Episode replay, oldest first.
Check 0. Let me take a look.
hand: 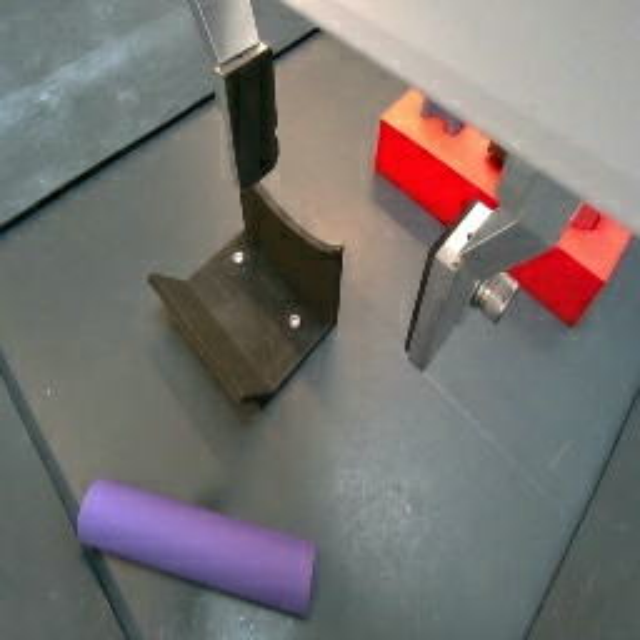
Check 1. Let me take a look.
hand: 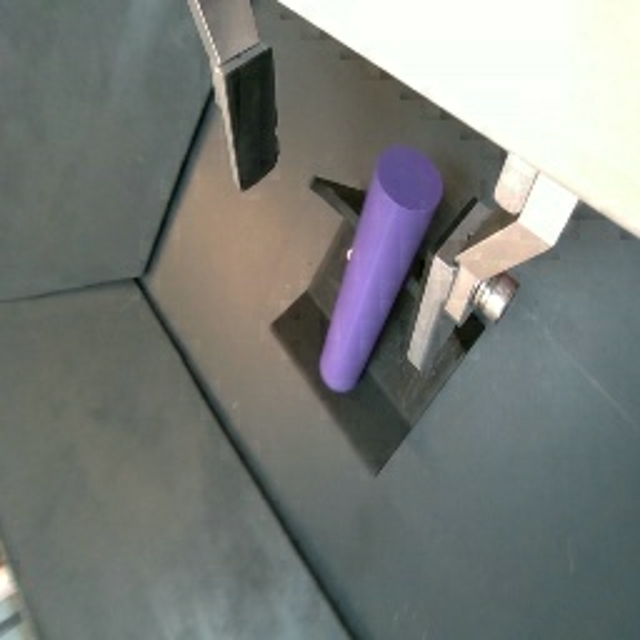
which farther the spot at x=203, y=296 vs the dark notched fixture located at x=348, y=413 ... the spot at x=203, y=296
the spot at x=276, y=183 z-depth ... 0.35 meters
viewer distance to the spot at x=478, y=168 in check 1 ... 0.26 meters
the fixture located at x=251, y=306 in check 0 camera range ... 0.34 meters
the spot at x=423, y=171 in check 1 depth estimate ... 0.18 meters
